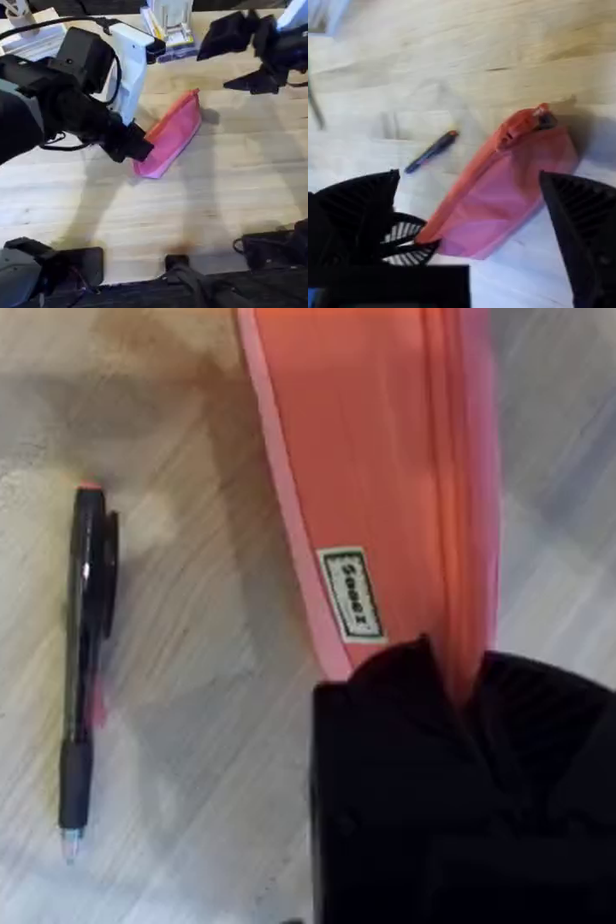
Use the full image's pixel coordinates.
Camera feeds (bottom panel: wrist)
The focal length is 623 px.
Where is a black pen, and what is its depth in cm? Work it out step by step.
Pixel: (87, 671)
Opposite edges: (80, 839), (97, 487)
Size in the image = sqrt((97 - 80)**2 + (839 - 487)**2) = 352 px
Actual size ~ 13.3 cm
Distance = focal length * actual size / size in the image = 623 * 13.3 / 352 = 23.5 cm
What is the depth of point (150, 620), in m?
0.242
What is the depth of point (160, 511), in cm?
23.7
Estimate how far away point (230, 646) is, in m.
0.253
